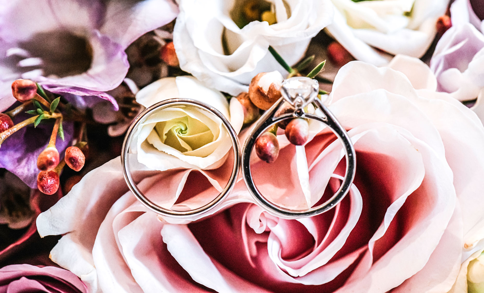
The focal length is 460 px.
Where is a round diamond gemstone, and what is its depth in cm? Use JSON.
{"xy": [299, 91], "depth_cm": 8.0}
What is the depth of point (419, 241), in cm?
8.3
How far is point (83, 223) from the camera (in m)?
0.09
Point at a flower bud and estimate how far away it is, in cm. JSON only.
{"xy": [265, 89], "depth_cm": 8.5}
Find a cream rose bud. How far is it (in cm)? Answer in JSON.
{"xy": [184, 126], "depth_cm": 8.8}
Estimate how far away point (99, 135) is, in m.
0.09
